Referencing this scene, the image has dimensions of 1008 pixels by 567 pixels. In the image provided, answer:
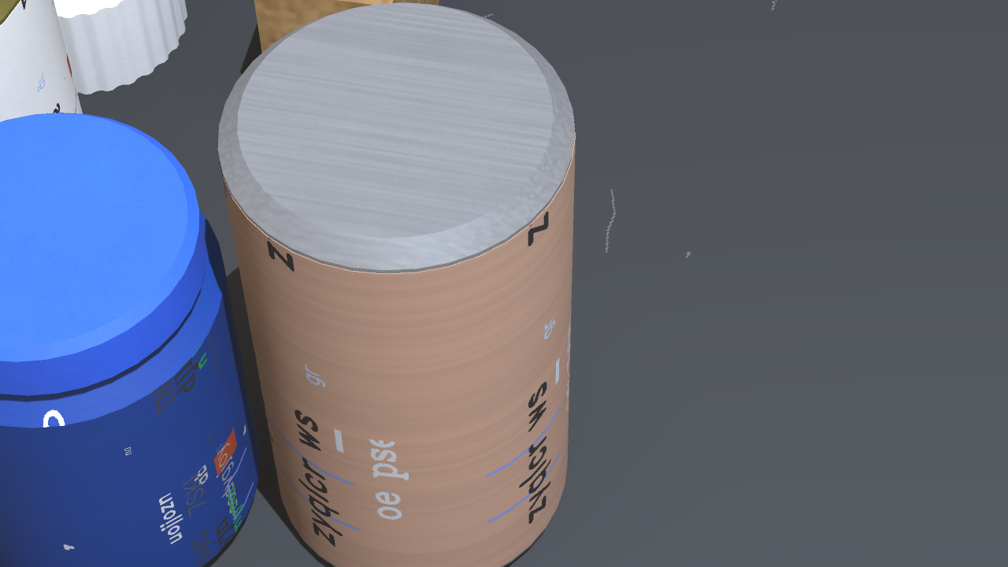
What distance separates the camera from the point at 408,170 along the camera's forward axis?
1.221 ft

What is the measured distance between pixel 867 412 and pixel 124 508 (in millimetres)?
175

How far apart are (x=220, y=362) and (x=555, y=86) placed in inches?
3.62

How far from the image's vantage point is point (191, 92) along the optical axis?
550mm

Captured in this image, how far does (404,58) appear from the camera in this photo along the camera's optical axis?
0.389 metres

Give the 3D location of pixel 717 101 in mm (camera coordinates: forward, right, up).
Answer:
(546, 56, 48)

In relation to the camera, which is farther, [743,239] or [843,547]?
[743,239]

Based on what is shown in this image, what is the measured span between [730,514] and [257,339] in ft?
0.406

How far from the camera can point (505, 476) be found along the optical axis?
1.406 ft

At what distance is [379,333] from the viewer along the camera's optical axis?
0.378 m

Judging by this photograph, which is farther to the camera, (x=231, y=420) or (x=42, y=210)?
(x=231, y=420)

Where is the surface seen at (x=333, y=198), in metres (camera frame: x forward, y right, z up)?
(0.368, -0.030, 0.015)

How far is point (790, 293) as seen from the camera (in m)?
0.507

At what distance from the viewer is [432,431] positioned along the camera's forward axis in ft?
1.327

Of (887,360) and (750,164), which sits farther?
(750,164)

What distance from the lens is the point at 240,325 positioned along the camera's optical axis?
0.503 meters

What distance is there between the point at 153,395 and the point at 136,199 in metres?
0.038
